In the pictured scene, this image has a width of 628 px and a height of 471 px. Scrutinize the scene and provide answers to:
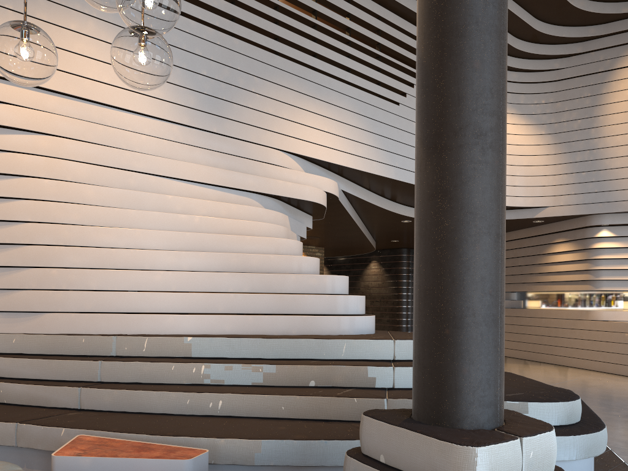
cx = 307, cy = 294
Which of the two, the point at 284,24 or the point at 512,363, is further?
the point at 512,363

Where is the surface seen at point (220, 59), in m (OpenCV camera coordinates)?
(-0.89, -2.38, 5.49)

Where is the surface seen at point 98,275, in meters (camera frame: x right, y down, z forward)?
(-1.71, -0.16, 4.42)

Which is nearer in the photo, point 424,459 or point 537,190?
point 424,459

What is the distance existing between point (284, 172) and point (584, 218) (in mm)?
5945

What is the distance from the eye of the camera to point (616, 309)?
9804mm

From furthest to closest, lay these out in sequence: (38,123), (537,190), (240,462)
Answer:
(537,190) → (38,123) → (240,462)

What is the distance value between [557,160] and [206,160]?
21.8 feet

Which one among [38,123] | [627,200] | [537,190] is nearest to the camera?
[38,123]

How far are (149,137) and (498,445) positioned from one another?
4221 mm

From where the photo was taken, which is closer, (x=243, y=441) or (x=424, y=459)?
(x=424, y=459)

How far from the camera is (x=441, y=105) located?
217cm

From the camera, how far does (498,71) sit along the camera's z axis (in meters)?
2.17

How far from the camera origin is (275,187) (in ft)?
19.3

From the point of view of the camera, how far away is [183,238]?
4.79 m

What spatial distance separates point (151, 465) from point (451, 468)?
5.38 feet

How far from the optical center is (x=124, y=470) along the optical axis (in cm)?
283

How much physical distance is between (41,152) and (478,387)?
153 inches

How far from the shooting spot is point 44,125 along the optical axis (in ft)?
14.3

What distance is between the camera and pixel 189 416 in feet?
12.6

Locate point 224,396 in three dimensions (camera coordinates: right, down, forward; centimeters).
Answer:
(-59, 72, 379)

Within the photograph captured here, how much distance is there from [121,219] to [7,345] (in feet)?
4.49

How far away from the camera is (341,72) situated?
6706 millimetres
